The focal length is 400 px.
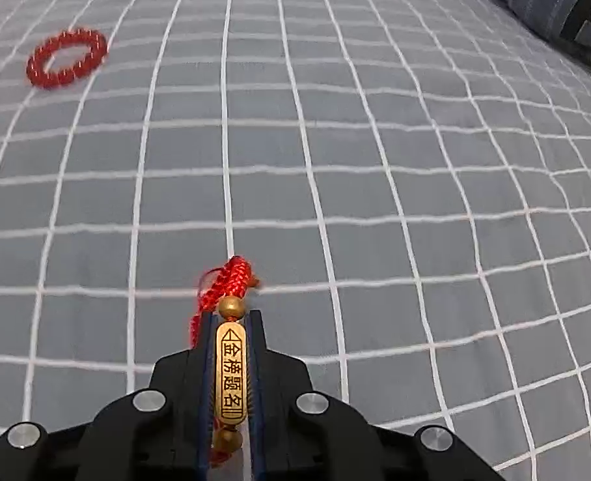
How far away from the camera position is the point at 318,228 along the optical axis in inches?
8.37

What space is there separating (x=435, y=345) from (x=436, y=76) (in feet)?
0.723

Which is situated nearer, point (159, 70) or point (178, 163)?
point (178, 163)

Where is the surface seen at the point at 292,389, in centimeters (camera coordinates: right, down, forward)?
(0.0, 3.2, 8.3)

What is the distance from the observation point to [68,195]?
0.197 meters

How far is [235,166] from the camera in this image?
0.739 ft

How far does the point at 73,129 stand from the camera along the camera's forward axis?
22.1cm

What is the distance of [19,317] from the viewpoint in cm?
15.9

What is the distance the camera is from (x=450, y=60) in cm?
31.9

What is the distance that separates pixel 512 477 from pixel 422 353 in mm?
86

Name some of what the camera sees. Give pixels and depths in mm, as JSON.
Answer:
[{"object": "engraved gold bar", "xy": [232, 375], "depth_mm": 97}]

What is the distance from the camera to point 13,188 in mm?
192

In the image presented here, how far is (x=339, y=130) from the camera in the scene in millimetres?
252

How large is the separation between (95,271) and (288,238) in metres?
0.099

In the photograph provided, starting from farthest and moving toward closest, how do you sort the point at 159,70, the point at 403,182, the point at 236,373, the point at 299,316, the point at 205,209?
1. the point at 159,70
2. the point at 403,182
3. the point at 205,209
4. the point at 299,316
5. the point at 236,373

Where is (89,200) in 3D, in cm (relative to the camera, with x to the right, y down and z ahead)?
(-11.2, -2.2, 19.8)

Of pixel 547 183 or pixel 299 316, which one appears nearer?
pixel 299 316

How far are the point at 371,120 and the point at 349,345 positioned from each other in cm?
15.2
